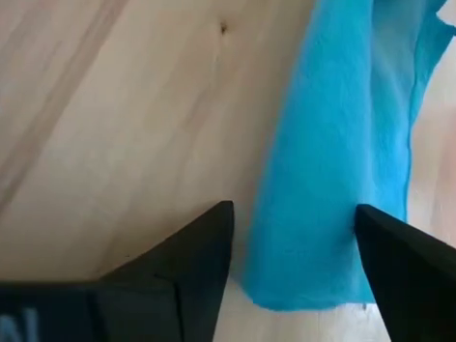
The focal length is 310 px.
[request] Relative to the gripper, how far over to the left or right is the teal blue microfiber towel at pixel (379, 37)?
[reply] The lateral move that lines the hand up with the teal blue microfiber towel at pixel (379, 37) is 4.7 cm to the right.
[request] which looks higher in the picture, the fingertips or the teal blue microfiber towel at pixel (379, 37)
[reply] In the picture, the teal blue microfiber towel at pixel (379, 37) appears higher than the fingertips.
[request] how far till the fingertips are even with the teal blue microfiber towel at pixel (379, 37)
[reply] The approach depth from the fingertips to the teal blue microfiber towel at pixel (379, 37) is about 8.0 cm.
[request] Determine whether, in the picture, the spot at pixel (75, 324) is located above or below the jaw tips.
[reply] In the picture, the spot at pixel (75, 324) is below the jaw tips.
